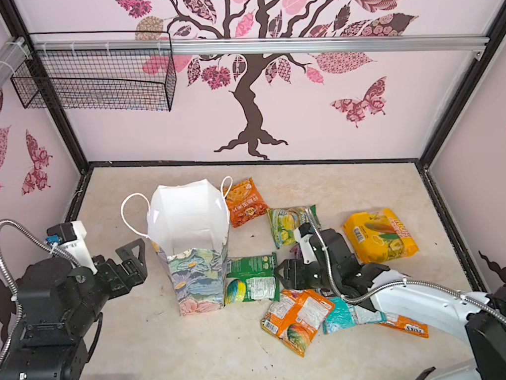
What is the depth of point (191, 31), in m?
0.931
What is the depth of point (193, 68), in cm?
102.2
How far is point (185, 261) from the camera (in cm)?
73.0
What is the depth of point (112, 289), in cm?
57.9
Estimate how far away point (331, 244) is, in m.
0.682
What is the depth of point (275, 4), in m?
0.886
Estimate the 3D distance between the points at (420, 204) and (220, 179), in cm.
64.2
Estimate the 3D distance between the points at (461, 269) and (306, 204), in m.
0.456
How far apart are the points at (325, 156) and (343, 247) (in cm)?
64.2
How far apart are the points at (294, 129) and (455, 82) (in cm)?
48.9
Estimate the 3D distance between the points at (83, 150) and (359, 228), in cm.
92.0
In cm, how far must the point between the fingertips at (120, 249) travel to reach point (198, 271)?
18.1
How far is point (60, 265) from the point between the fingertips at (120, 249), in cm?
19.4
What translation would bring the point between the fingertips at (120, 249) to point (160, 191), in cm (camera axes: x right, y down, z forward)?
3.9, -10.8, 16.1
